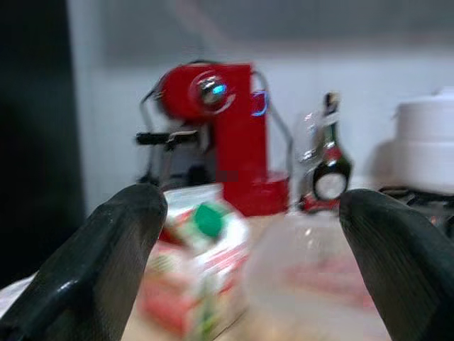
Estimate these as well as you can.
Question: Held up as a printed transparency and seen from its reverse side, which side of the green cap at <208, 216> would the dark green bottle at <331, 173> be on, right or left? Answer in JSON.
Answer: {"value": "left"}

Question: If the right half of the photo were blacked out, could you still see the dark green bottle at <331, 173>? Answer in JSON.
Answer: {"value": "no"}

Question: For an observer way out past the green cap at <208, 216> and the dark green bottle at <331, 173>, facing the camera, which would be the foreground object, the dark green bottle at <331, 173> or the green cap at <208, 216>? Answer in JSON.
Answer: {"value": "the dark green bottle"}

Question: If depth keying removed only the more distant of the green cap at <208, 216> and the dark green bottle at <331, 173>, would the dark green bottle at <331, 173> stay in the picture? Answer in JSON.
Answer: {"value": "no"}

